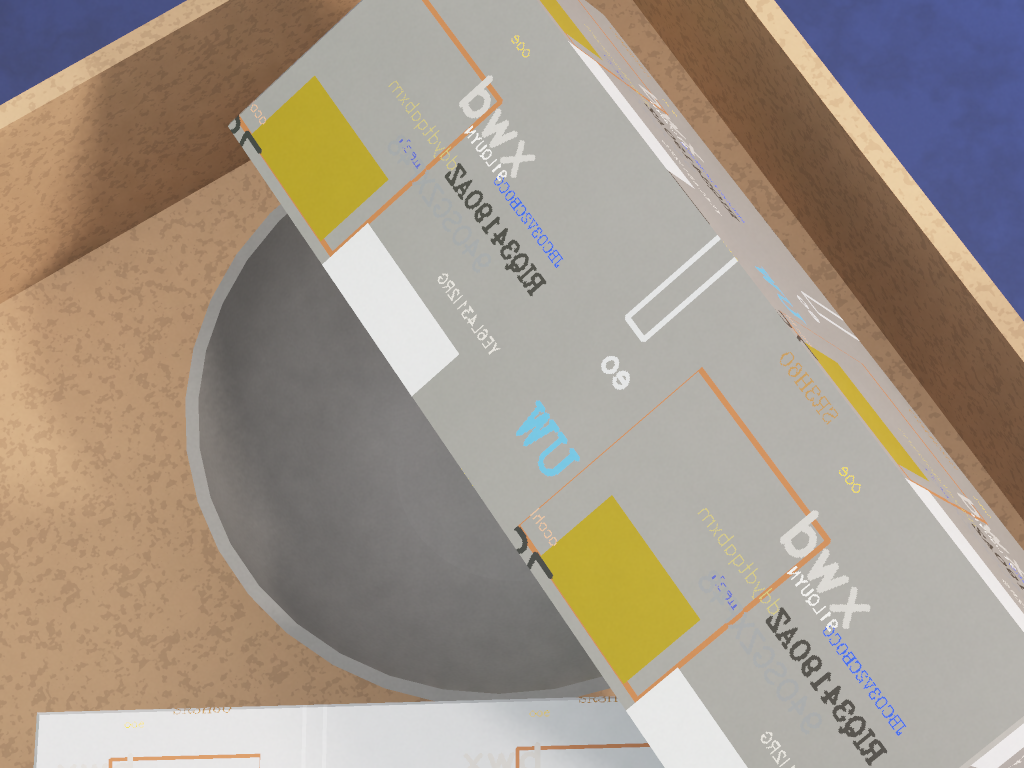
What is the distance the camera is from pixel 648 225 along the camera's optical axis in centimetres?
54.3

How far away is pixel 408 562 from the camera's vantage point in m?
0.665

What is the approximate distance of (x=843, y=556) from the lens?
511 millimetres

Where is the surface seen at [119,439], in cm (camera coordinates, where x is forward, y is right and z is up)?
(68.8, -9.6, -1.4)

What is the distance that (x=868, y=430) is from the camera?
515mm

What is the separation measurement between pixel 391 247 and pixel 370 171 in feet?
0.057

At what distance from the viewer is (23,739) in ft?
2.164

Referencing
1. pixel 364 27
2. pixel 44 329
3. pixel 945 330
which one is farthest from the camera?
pixel 44 329

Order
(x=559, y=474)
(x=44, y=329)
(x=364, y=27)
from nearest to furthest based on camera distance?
(x=559, y=474) → (x=364, y=27) → (x=44, y=329)

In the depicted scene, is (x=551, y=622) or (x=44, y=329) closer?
(x=551, y=622)

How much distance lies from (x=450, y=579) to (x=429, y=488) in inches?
0.94

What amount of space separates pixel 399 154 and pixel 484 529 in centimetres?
12.7

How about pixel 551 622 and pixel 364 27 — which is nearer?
pixel 364 27

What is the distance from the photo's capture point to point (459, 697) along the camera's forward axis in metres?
0.607

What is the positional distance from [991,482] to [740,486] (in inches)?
6.33

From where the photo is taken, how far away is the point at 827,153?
64.7cm

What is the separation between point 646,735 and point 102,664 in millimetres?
189

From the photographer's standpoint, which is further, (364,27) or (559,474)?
(364,27)

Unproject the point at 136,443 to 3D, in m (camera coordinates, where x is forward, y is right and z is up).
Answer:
(0.687, -0.092, -0.015)

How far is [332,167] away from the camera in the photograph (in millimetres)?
578

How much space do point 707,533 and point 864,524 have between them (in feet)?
0.101

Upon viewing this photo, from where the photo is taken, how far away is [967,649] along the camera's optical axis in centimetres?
49.8

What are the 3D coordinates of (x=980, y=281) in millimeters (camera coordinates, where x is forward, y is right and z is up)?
(609, 101, 22)
